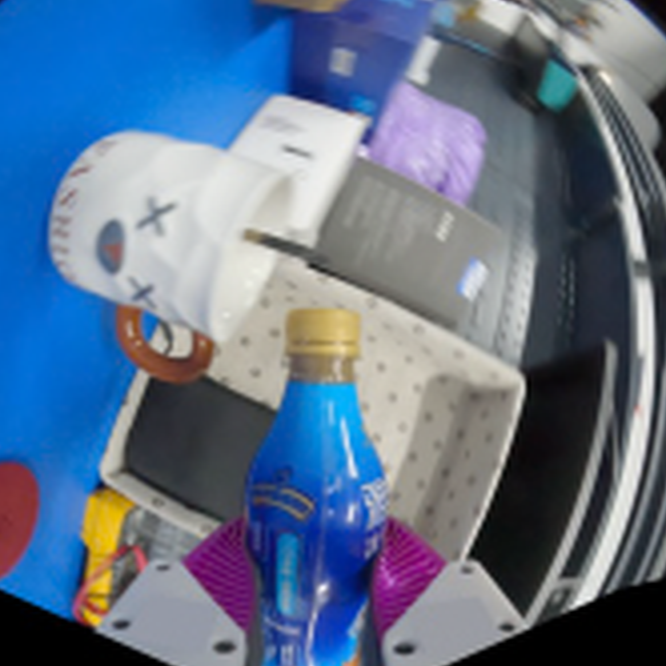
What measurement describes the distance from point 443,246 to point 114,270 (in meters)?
0.348

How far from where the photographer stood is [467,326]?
2.089 feet

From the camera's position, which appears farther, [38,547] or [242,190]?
[38,547]

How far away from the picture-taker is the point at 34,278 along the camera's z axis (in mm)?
114

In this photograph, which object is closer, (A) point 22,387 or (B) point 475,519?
(A) point 22,387

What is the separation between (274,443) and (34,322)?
0.135 metres

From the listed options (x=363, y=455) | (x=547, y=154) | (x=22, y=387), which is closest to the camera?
(x=363, y=455)

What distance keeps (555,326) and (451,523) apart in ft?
1.917

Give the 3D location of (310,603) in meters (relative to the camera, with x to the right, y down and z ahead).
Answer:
(-0.006, 0.086, 0.088)

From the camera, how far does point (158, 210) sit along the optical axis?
106 mm

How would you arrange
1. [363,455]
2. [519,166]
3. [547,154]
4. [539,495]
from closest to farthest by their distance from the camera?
1. [363,455]
2. [539,495]
3. [519,166]
4. [547,154]

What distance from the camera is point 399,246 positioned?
38.1cm

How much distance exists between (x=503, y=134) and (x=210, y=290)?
1.151 meters

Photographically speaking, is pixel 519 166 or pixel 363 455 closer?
pixel 363 455

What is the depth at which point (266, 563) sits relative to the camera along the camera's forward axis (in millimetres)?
90

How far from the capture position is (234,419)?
0.278 m

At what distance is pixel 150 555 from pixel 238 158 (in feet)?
1.317

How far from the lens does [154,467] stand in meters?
0.252

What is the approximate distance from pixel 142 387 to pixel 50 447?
0.376 ft

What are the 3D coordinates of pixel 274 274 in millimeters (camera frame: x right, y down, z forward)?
(-52, -54, 314)

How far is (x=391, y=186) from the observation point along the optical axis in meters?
0.370

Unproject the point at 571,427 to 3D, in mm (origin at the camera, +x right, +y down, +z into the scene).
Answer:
(288, 102, 335)

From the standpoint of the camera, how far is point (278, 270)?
0.304 m
